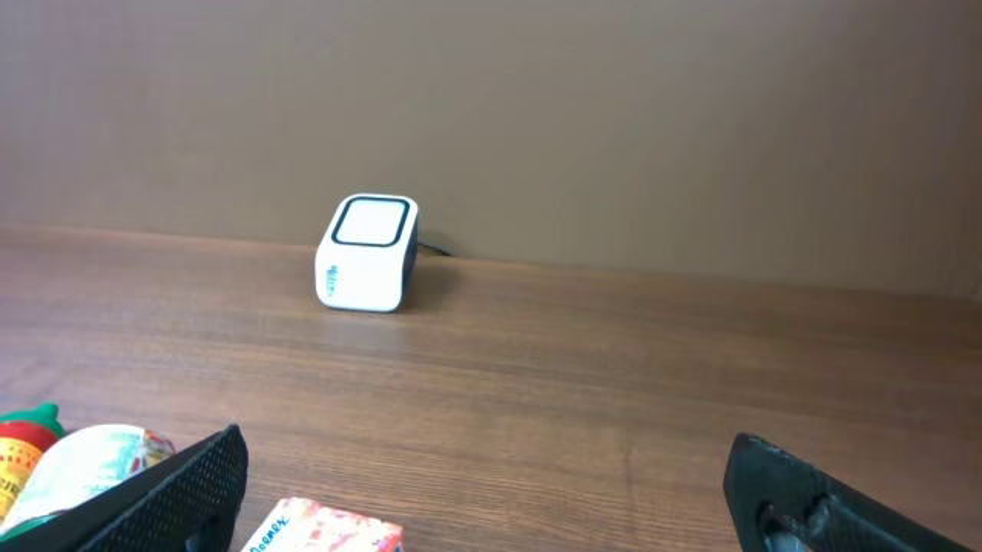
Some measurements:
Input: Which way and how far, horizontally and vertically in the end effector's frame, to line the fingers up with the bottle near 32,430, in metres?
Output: 0.269 left / 0.134 down
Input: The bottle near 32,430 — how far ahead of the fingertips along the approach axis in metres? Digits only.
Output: 0.153
